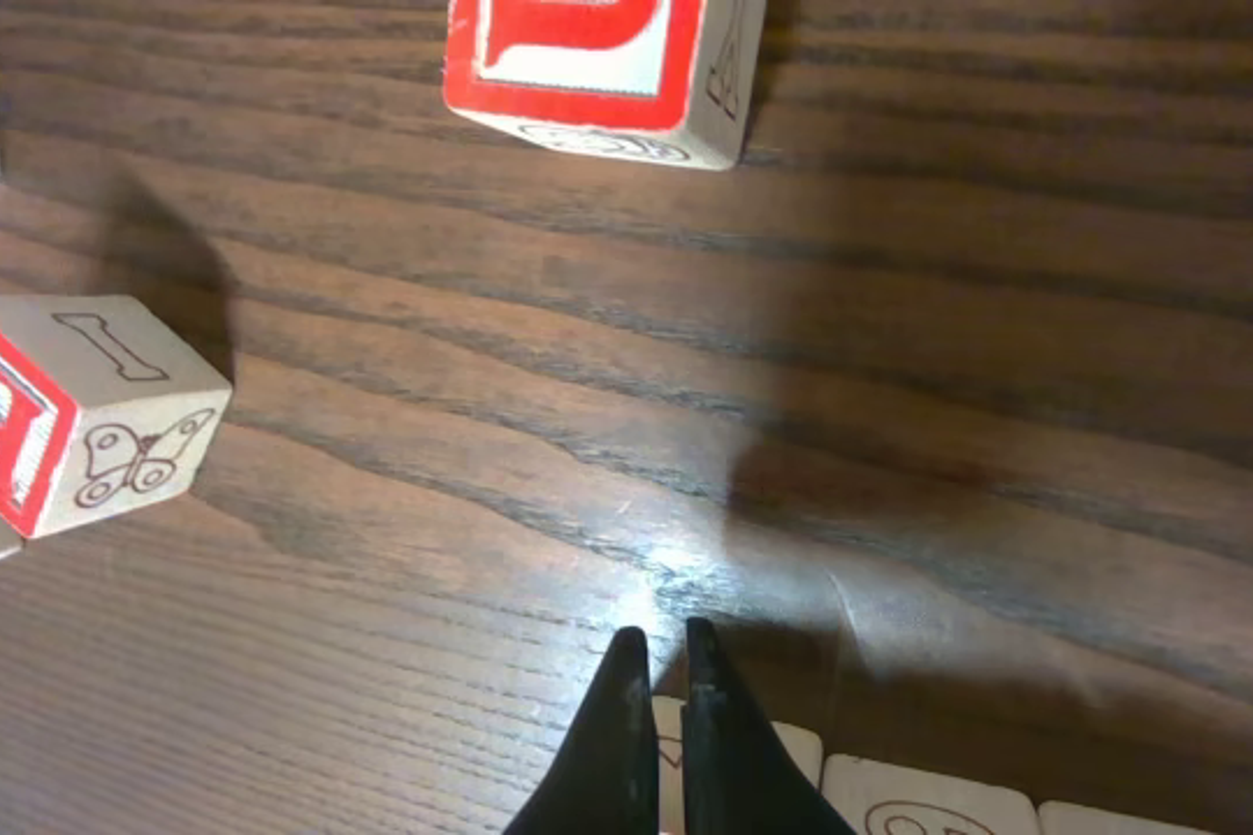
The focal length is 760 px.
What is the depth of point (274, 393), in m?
0.140
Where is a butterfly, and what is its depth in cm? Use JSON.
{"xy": [133, 460], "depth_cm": 13.1}
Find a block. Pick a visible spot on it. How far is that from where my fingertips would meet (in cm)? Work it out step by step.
Where the fingertips would meet: pixel (642, 690), depth ≈ 9.5 cm
Block: pixel (77, 402), depth ≈ 11.4 cm
Ahead = object depth - fingertip depth = 11.4 - 9.5 = 1.9 cm
Right of the fingertips ≈ -8.7 cm
Down from the fingertips ≈ -3.7 cm
Total distance = √(ahead² + right² + down²) = √(1.9² + (-8.7)² + (-3.7)²) = 9.6 cm
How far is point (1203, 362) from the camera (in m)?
0.094
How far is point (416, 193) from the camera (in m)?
0.124
